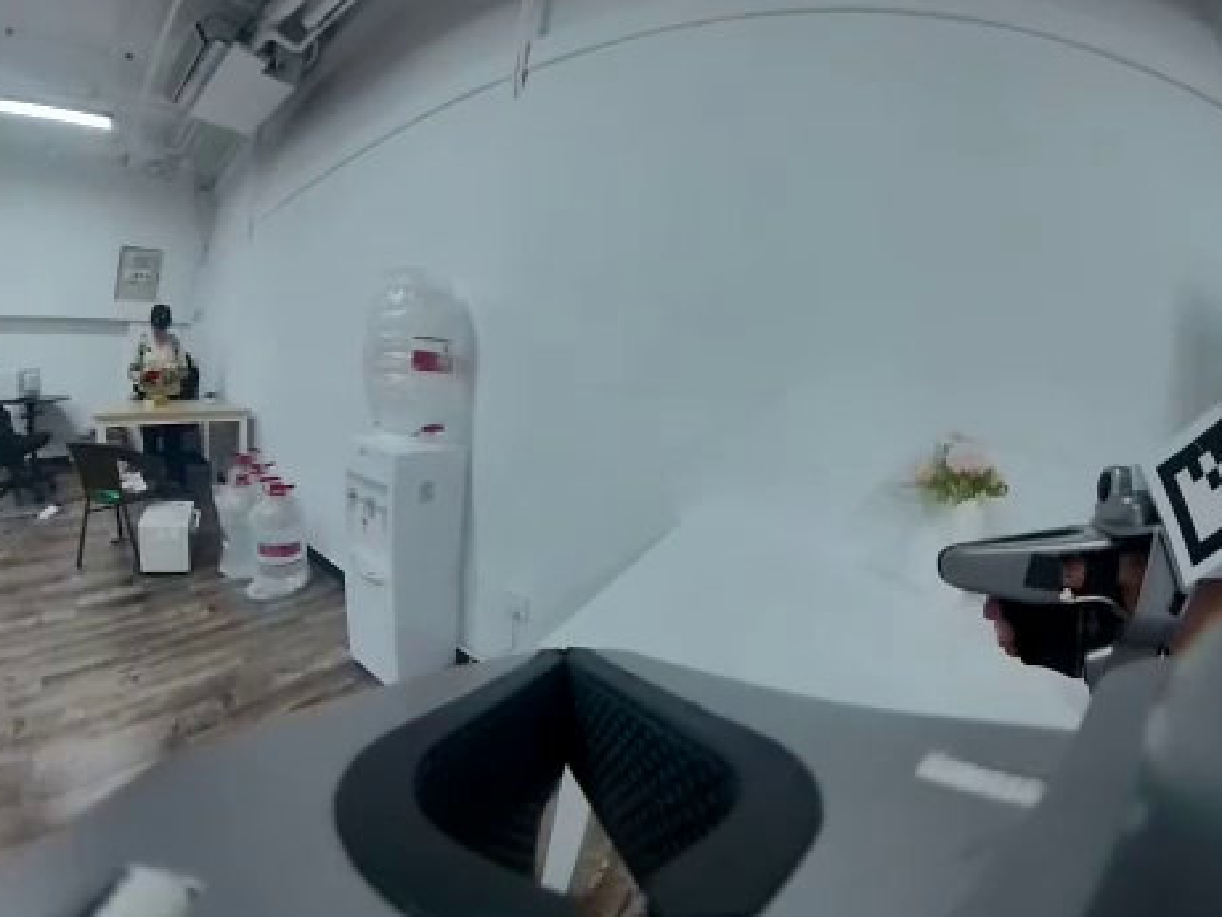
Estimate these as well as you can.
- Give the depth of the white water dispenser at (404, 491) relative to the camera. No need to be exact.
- 108 centimeters
